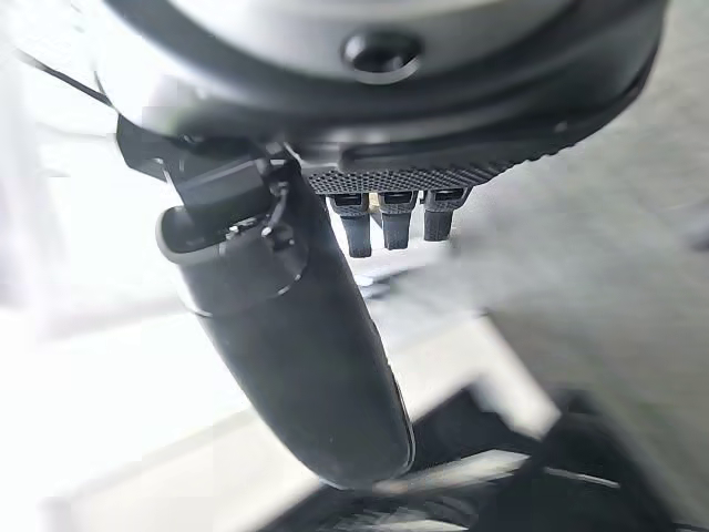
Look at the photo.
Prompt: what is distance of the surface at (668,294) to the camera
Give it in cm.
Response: 47.9 cm.

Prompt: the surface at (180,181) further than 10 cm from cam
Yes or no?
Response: No.

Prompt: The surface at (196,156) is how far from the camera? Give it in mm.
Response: 54 mm.

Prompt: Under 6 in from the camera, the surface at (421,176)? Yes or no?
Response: Yes.

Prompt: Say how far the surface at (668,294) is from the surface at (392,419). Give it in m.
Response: 0.590 m.

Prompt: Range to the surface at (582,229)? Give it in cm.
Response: 54.5 cm.

